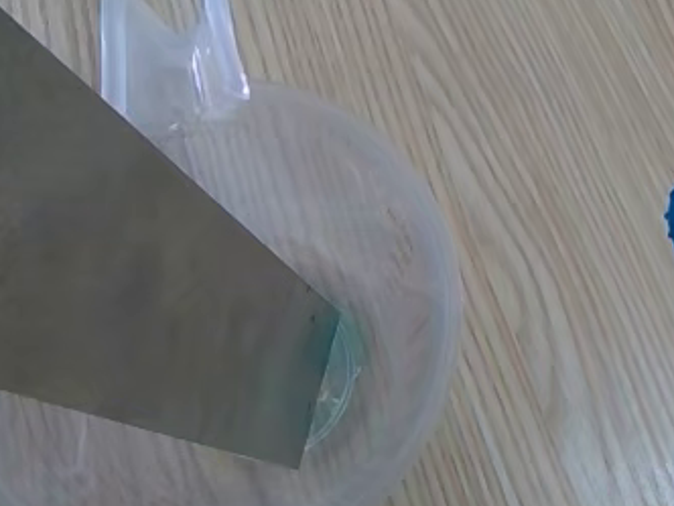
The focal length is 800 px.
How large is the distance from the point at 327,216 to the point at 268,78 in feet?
0.18

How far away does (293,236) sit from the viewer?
0.843 feet

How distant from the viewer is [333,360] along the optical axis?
24.4cm

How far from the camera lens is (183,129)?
0.27 m

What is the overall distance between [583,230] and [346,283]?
7.8 centimetres

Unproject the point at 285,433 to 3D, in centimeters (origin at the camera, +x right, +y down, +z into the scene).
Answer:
(-1.3, 4.7, 21.8)

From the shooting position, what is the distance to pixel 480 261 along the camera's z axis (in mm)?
250

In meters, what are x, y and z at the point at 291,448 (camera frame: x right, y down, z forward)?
(-0.012, 0.053, 0.227)

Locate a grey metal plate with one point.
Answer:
(70,255)

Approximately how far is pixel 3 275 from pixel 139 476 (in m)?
0.15

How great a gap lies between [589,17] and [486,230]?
0.09 metres

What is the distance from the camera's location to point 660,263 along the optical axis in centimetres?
24.6

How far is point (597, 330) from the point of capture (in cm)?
24.2

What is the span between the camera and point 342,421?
0.787 ft

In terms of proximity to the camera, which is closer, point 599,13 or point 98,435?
point 98,435

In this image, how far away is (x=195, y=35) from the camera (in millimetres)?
278
